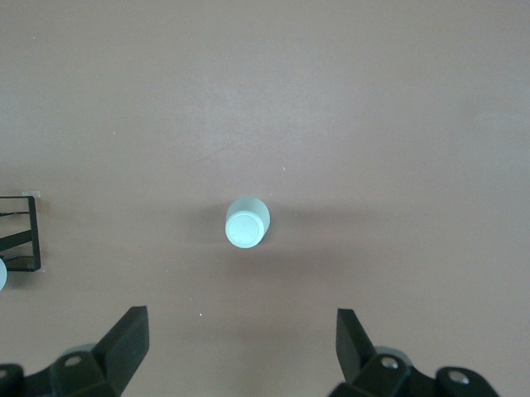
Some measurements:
**Question:** fingertips to the light blue cup near (x=247, y=214) under 40 cm?
(A) Yes (B) No
**Answer:** A

